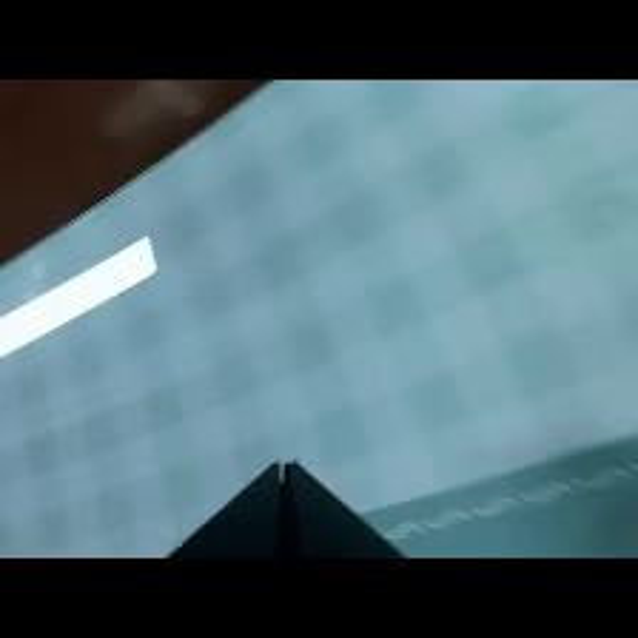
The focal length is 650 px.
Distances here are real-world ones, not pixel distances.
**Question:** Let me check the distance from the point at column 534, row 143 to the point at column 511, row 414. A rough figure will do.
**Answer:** 0.20 meters.

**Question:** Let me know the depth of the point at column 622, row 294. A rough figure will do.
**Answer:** 0.43 meters.

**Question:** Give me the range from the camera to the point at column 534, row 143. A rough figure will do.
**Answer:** 0.47 meters.

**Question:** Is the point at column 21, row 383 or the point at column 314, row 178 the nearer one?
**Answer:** The point at column 314, row 178.

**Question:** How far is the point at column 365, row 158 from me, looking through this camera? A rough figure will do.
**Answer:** 0.53 meters.

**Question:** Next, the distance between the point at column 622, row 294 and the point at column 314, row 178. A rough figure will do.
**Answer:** 0.25 meters.

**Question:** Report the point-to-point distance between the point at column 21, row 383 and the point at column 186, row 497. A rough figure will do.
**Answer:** 0.24 meters.

